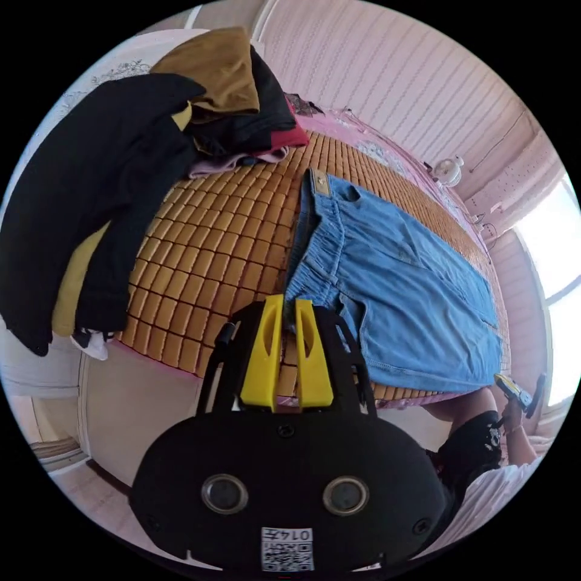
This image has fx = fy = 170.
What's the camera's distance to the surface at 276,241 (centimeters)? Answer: 29.5 cm
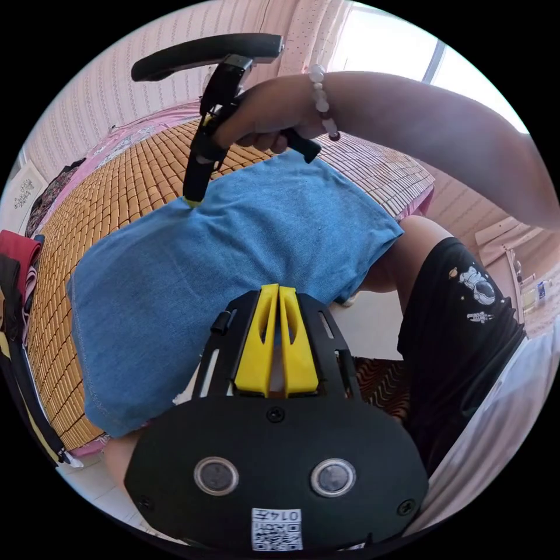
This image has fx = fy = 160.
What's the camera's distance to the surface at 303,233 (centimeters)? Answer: 25.7 cm
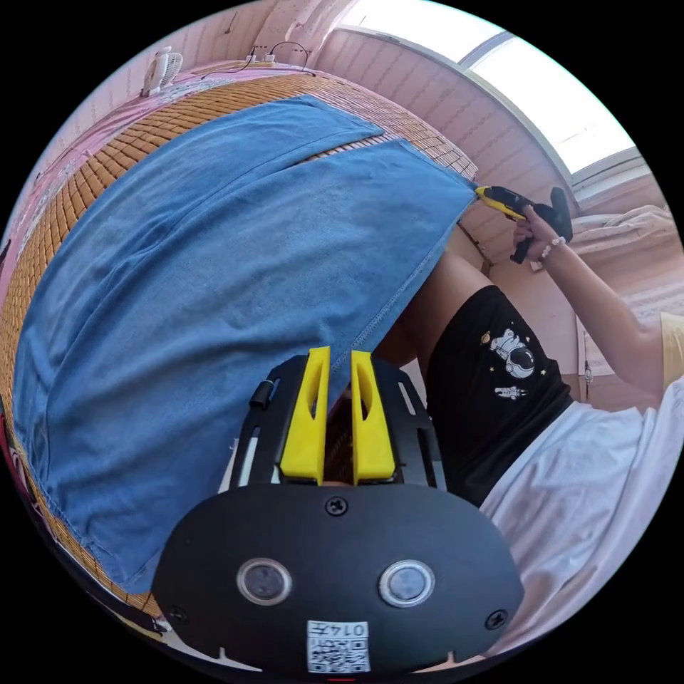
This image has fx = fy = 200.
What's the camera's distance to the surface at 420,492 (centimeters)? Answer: 4.8 cm
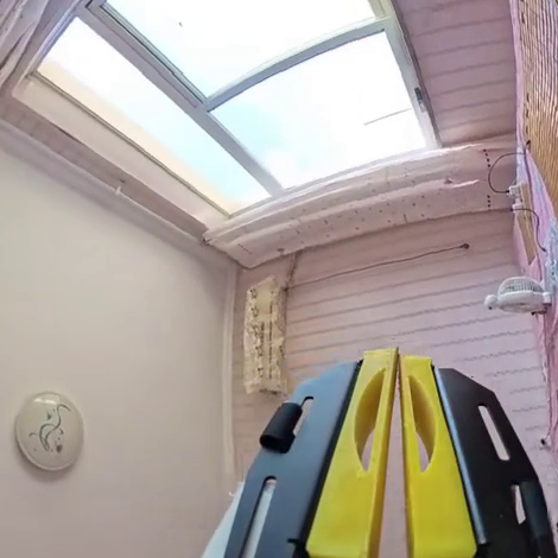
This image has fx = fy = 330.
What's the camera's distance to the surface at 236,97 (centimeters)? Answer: 239.3 cm
